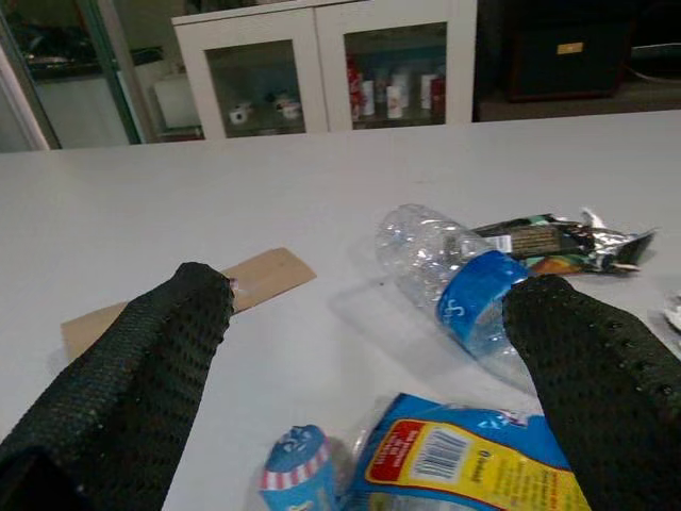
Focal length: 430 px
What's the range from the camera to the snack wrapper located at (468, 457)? 14.7 cm
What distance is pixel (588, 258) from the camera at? 26.2 cm
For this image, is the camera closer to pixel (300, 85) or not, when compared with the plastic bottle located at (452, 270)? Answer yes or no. No
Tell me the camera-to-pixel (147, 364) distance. 6.5 cm
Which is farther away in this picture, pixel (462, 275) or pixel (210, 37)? Pixel (210, 37)
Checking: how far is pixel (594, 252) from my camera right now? 26.2 cm
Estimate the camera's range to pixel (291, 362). 23.6 cm
